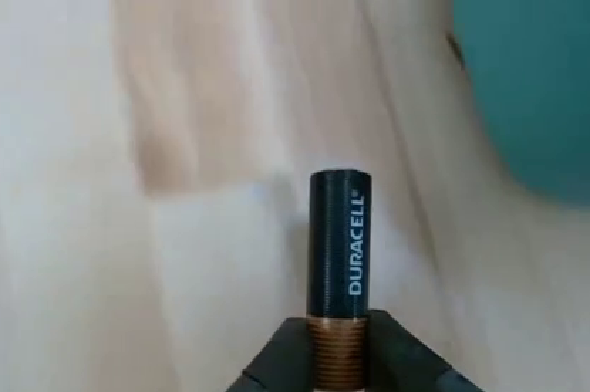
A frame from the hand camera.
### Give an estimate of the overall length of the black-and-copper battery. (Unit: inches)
1.8

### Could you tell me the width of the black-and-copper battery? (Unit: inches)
0.5

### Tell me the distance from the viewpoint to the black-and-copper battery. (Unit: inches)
3.8

